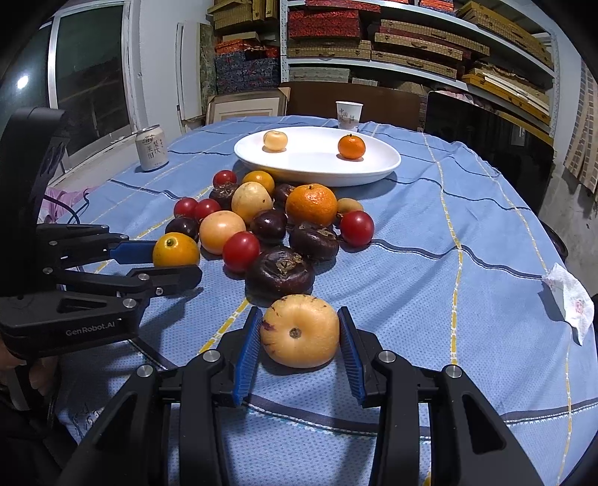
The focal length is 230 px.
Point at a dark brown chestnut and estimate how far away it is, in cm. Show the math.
Location: (279, 272)
Edge pixels: (245, 278), (311, 266)
Apparent size = sqrt((311 - 245)^2 + (278 - 266)^2) = 67 px
Actual size ≈ 4.7 cm
Distance from the camera = focal length * actual size / apparent size = 230 * 4.7 / 67 = 16.1 cm
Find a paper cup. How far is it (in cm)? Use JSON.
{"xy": [347, 112], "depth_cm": 50.8}
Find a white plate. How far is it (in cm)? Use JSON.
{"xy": [310, 157], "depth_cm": 35.4}
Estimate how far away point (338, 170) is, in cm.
31.5
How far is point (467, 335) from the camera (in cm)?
12.5
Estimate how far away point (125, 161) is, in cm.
101.8
